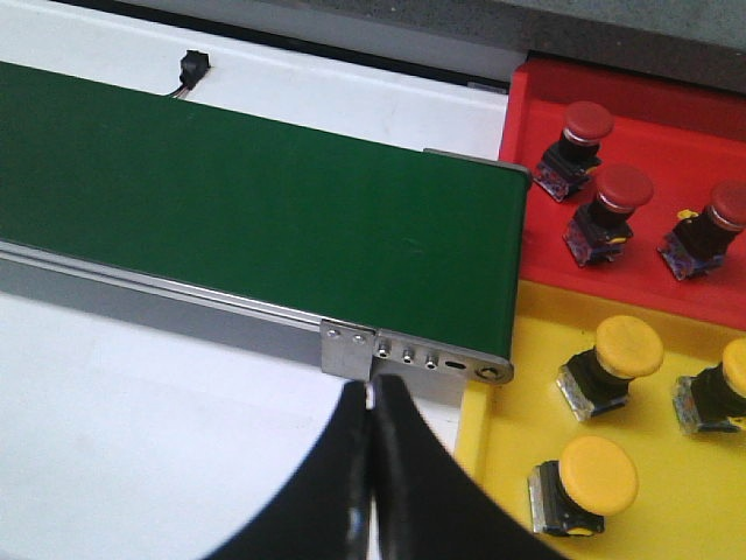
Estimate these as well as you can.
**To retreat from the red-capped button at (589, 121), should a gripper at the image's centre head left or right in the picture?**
left

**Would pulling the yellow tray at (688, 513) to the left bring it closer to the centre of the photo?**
yes

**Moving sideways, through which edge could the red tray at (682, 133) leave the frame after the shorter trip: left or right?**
right

